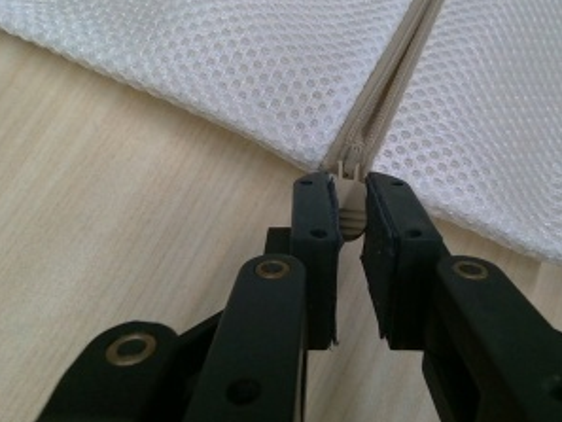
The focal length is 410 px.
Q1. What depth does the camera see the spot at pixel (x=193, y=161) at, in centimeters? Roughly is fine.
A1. 14 centimeters

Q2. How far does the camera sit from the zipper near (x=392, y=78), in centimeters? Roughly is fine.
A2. 14 centimeters

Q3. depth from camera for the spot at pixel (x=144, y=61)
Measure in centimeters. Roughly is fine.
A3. 14 centimeters

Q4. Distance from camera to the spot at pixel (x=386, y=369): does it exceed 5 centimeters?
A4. yes

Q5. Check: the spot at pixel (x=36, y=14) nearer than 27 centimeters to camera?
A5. yes

